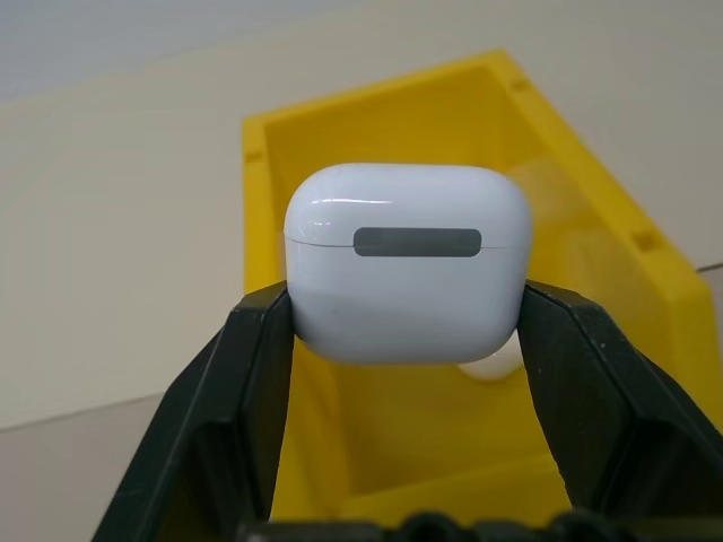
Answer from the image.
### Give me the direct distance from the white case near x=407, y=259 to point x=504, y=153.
Straight line: 11.4 cm.

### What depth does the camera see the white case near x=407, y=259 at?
I'd estimate 8.6 cm.

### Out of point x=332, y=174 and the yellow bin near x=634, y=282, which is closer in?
It looks like point x=332, y=174 is nearer.

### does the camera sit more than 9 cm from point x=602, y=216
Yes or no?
yes

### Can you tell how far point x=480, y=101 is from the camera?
Point x=480, y=101 sits about 18.6 cm away.

